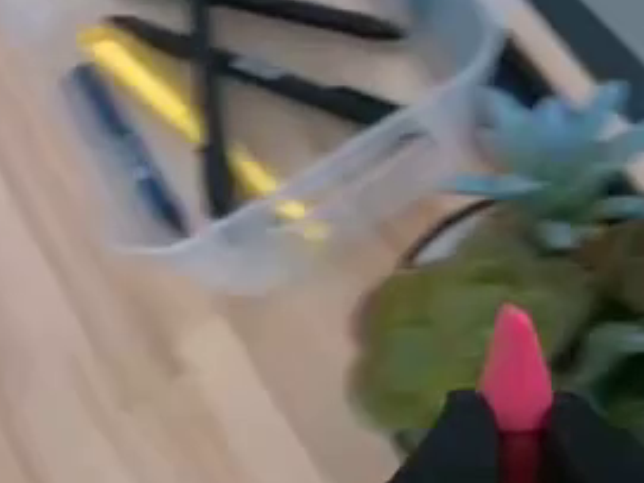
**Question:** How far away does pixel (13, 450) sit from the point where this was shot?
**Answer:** 11.8 inches

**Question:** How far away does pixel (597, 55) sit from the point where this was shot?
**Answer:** 26.8 inches

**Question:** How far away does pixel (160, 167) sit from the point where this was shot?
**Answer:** 12.9 inches

